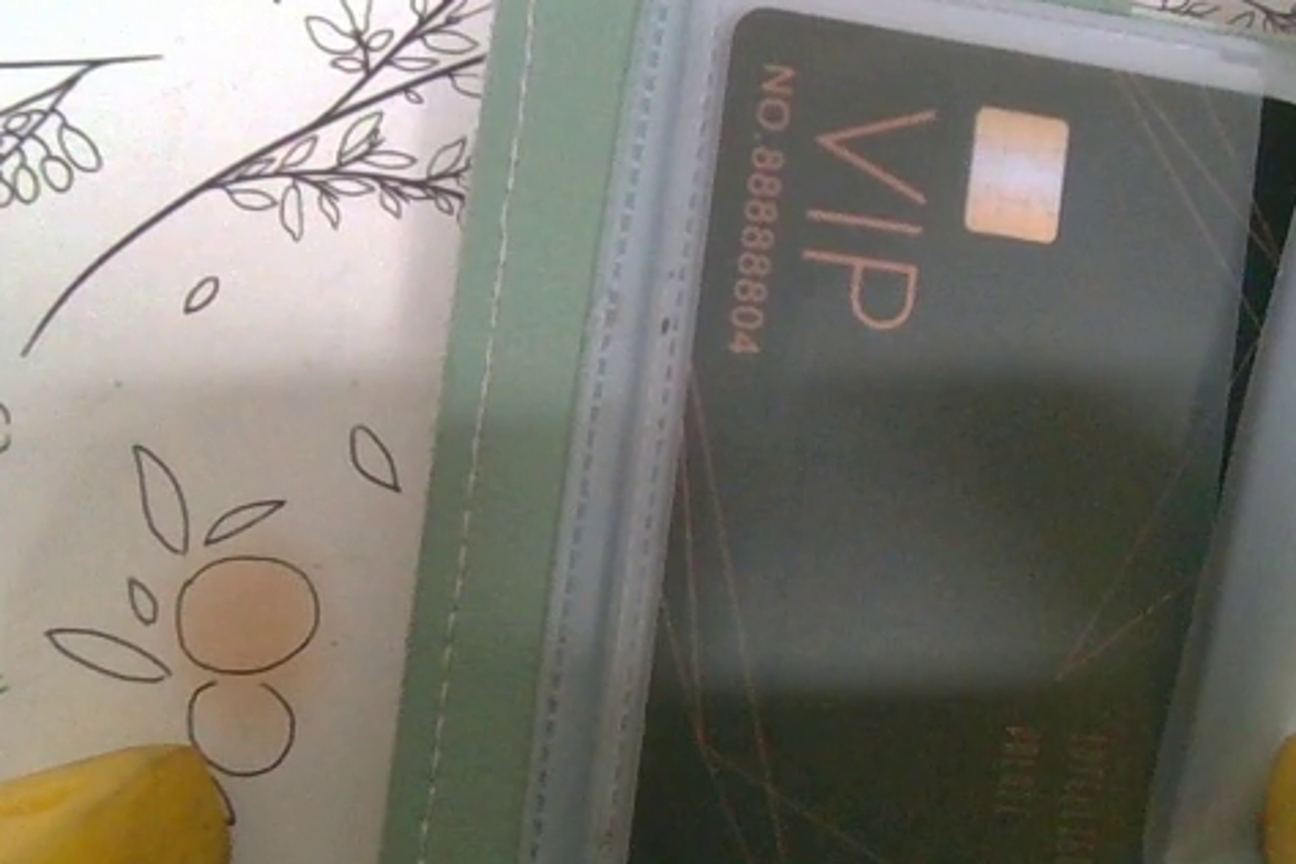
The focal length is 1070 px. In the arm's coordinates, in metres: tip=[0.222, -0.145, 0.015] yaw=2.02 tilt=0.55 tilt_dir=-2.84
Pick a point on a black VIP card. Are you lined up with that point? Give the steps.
Black VIP card: at (930, 561)
Where the gripper would land: (740, 788)
Gap right in the picture ≈ 0.017 m
Gap up in the picture ≈ 0.019 m
Picture right, in the arm's axes = (cos(yaw), sin(yaw)) = (cos(2.02), sin(2.02)) = (-0.434, 0.901)
Picture up, in the arm's axes = (-sin(yaw), cos(yaw)) = (-0.901, -0.434)
Move = gap right × picture right + gap up × picture up = 0.017 × (-0.434, 0.901) + 0.019 × (-0.901, -0.434) = (-0.024, 0.007) m
Target = tip + move = (0.222, -0.145) + (-0.024, 0.007) = (0.198, -0.138) m
Distance to move = √((-0.024)² + 0.007²) = 0.025 m
Lined up (within 0.02 m)? 0.025 ≥ 0.02, so no
